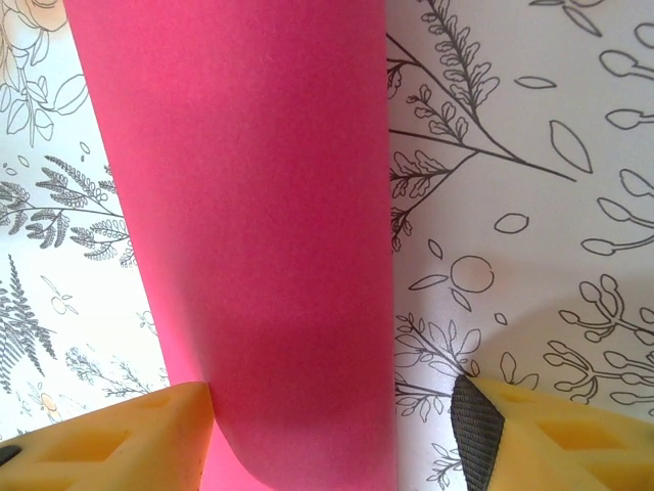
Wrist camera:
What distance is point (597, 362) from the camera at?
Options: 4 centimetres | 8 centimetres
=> 8 centimetres
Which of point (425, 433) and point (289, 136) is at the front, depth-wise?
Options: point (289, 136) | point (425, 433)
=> point (289, 136)
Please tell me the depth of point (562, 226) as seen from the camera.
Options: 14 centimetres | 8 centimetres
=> 8 centimetres
